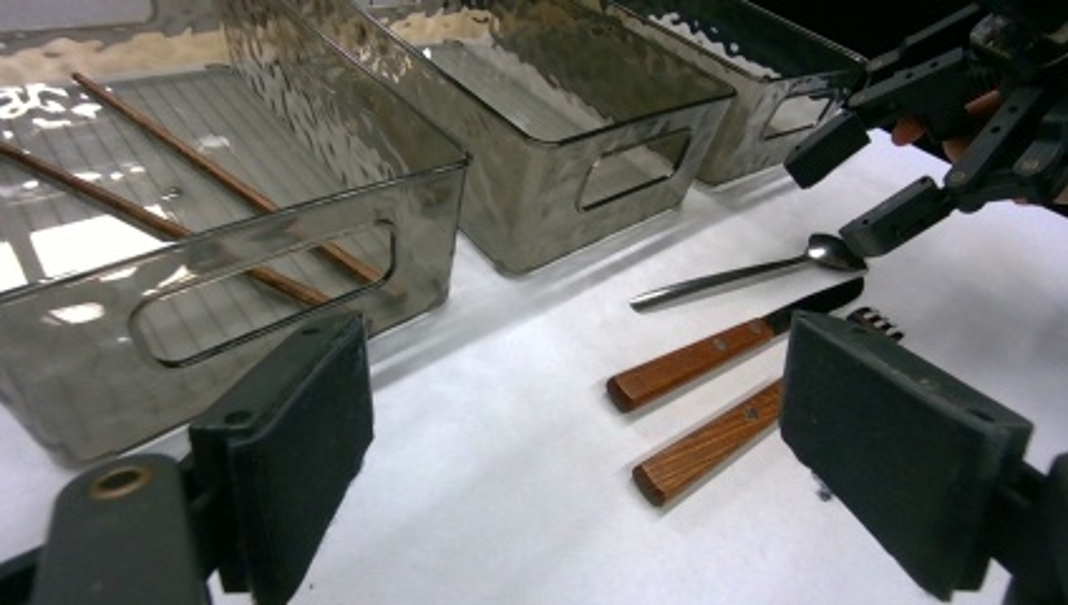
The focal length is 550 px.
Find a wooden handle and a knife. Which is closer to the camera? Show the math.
Wooden handle: pixel (698, 452), depth ≈ 21.0 cm
Knife: pixel (666, 371), depth ≈ 23.5 cm
Compare the depths: 21.0 < 23.5
Closer to the camera: wooden handle
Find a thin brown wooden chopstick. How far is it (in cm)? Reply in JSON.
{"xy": [127, 210], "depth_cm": 24.7}
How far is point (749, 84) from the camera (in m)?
0.320
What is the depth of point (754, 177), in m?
0.398
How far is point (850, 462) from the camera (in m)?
0.082
